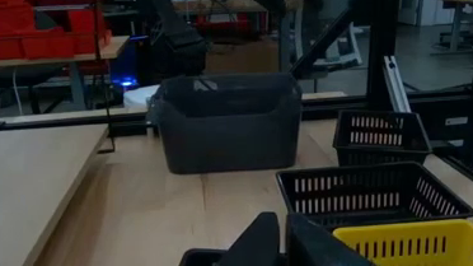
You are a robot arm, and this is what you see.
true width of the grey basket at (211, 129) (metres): 0.187
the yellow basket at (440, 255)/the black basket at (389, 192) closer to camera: yellow basket
